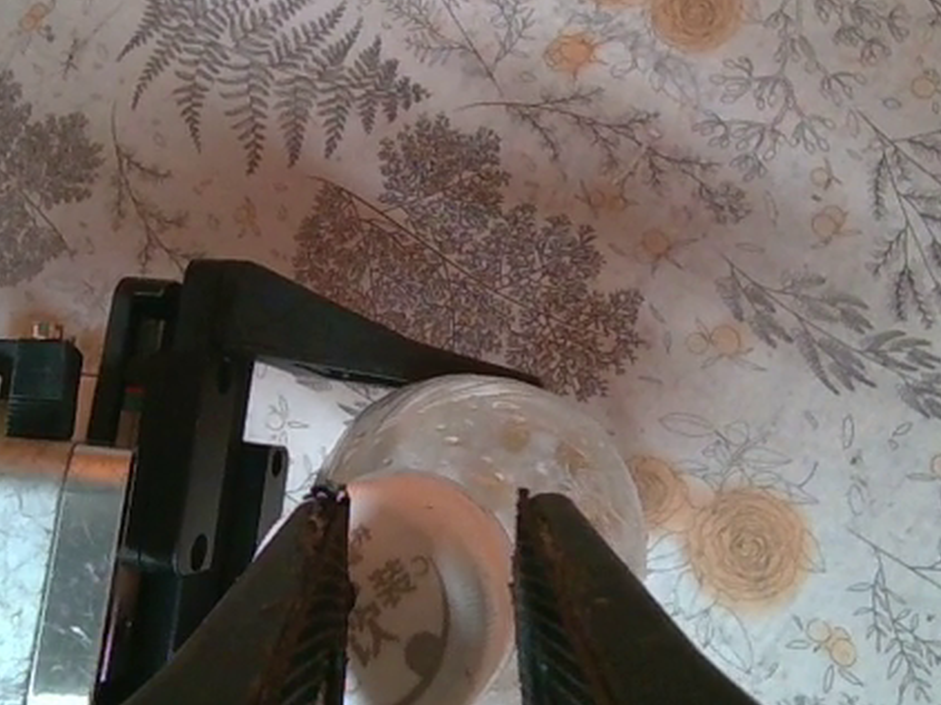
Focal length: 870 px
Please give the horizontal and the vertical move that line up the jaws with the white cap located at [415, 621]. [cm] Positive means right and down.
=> (-0.2, 0.9)
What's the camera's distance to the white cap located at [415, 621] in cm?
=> 9.7
